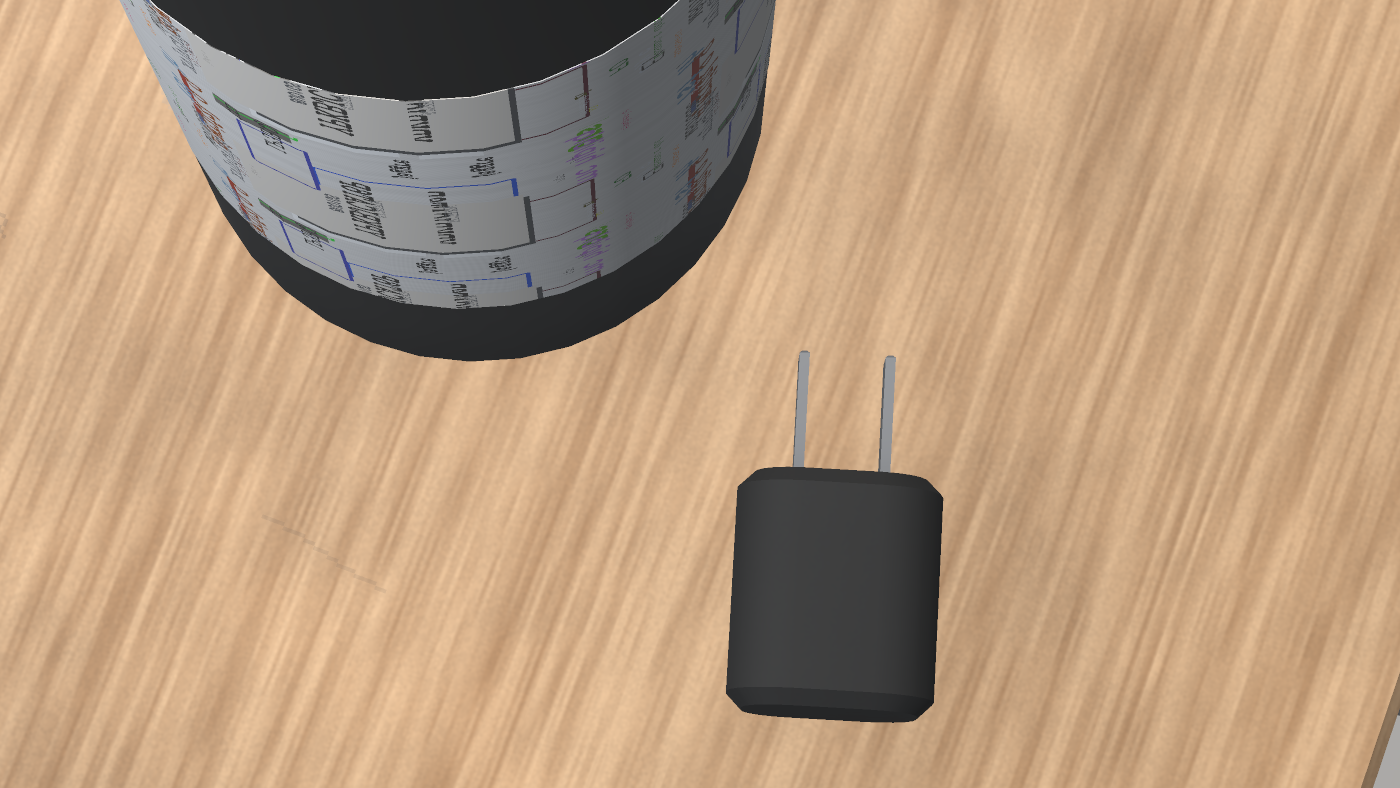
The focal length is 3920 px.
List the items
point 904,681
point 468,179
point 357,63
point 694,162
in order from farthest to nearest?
point 904,681, point 694,162, point 468,179, point 357,63

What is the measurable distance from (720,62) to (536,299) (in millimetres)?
73

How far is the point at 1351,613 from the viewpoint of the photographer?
58.6cm

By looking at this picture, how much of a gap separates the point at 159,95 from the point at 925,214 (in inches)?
4.66

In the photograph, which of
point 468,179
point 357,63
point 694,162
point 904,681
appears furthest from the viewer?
point 904,681

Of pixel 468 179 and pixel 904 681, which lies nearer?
pixel 468 179

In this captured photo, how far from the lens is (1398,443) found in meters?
0.591

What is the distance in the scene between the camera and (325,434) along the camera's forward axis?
0.589 meters

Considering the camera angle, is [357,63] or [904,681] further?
[904,681]

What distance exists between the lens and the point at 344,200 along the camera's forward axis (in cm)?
49.5

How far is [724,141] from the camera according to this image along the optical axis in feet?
1.765

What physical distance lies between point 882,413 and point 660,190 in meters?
0.069

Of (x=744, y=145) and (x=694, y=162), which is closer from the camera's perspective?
(x=694, y=162)

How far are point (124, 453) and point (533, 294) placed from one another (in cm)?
7.8

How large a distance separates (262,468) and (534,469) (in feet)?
0.134

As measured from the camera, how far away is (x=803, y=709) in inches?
22.35

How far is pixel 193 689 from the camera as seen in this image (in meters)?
0.582

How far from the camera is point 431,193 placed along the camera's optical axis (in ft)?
1.585

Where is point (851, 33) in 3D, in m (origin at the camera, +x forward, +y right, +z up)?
(0.602, 0.023, 0.055)

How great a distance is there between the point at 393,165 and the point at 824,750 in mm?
148

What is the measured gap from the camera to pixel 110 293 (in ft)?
1.946

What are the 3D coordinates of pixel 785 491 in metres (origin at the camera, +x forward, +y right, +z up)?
(0.566, 0.012, -0.014)

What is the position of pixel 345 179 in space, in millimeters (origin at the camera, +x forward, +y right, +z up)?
(482, -44, 26)
